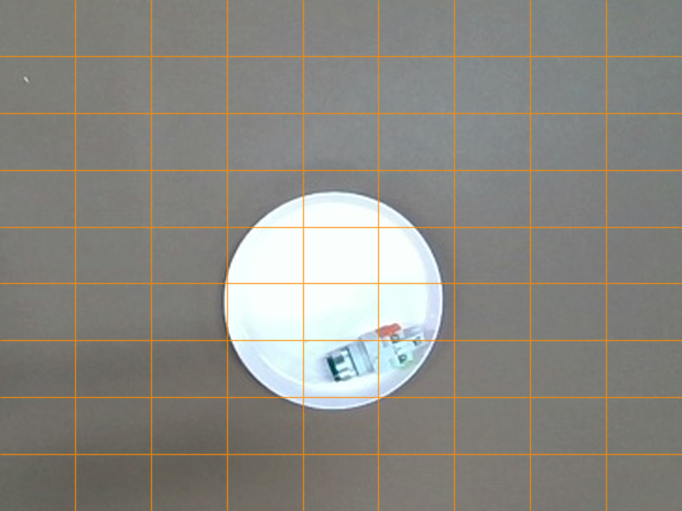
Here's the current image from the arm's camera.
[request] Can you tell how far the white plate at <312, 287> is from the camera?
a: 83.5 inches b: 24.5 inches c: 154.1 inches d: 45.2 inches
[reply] b
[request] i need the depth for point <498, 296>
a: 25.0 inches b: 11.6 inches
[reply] a
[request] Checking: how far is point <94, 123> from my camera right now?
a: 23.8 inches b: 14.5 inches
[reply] a
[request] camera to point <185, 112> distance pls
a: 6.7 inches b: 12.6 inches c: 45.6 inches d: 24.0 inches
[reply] d
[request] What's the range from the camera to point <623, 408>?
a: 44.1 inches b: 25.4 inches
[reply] b
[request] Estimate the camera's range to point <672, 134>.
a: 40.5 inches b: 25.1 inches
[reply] b
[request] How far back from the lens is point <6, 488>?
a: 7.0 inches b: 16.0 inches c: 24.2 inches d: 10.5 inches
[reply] c
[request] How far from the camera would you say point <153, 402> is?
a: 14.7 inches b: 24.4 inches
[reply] b
